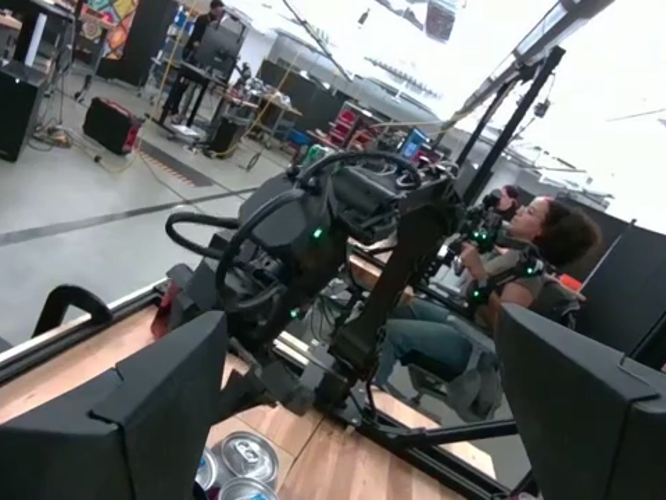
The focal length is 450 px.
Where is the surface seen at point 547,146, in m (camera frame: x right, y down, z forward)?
(2.313, -1.119, 4.991)

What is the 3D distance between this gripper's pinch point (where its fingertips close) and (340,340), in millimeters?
651

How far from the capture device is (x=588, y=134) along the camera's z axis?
15.674 ft

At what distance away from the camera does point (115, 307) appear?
2.331 ft

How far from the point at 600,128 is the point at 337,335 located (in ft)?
16.399

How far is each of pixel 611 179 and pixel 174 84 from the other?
4885mm

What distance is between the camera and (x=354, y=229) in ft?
1.273

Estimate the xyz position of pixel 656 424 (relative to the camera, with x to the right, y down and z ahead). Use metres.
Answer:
(0.043, 0.023, 0.061)

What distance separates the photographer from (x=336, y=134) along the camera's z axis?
17.733ft

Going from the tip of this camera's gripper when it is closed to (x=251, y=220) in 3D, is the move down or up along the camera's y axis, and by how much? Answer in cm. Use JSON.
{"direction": "up", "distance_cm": 4.2}

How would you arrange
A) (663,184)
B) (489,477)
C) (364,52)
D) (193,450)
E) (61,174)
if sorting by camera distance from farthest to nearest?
(364,52), (663,184), (61,174), (489,477), (193,450)

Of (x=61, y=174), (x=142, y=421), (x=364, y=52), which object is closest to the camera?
(x=142, y=421)

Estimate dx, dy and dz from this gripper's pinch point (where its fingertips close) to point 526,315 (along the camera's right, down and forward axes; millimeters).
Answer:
(37, -6, -13)

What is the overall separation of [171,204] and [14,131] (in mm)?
1229

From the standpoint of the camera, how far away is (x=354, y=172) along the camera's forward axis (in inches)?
16.39

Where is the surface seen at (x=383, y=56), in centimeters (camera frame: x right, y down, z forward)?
(56.8, -220.2, 516.0)

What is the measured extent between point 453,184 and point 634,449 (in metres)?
0.544

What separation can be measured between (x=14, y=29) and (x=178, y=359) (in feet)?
13.535

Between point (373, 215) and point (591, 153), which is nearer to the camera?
point (373, 215)

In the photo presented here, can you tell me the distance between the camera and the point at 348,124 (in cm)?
535.6

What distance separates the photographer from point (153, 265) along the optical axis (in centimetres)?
270.4

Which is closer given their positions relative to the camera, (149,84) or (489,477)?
(489,477)

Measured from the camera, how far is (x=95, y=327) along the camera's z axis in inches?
25.71

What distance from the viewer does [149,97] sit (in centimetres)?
544.0

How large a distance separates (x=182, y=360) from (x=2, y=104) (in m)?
3.655

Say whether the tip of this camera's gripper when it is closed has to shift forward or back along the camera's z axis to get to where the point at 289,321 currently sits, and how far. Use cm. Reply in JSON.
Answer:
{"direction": "forward", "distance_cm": 28.9}

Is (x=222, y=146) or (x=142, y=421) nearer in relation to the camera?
(x=142, y=421)
